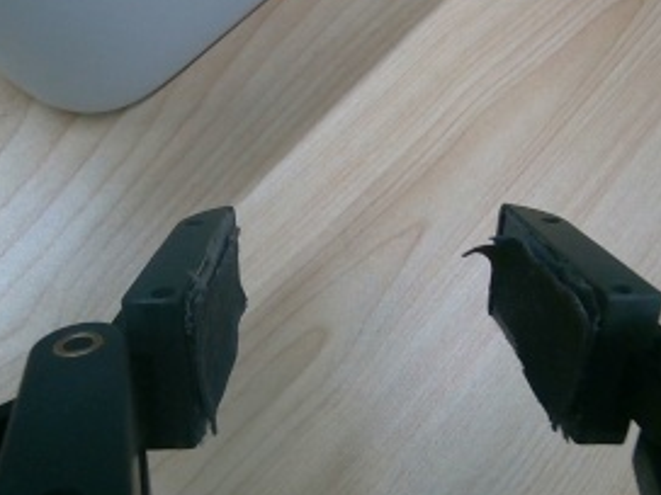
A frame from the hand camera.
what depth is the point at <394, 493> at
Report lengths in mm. About 159 mm.
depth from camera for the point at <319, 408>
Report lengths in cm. About 16.1 cm.
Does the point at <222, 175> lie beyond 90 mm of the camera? Yes.
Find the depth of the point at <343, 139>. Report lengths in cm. About 18.2 cm.
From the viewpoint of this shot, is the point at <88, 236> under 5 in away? No.
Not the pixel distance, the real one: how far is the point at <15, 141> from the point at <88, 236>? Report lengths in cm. About 3.8 cm.
